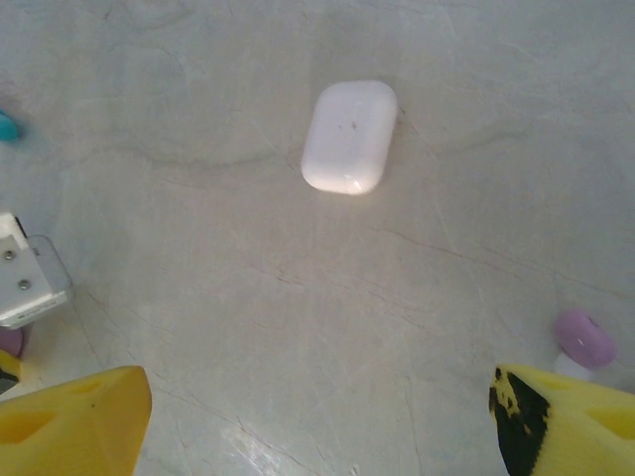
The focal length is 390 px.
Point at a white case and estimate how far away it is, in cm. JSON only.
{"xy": [349, 136], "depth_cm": 19.1}
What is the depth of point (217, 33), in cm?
27.9
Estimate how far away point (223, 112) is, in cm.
25.9
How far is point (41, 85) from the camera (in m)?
0.366
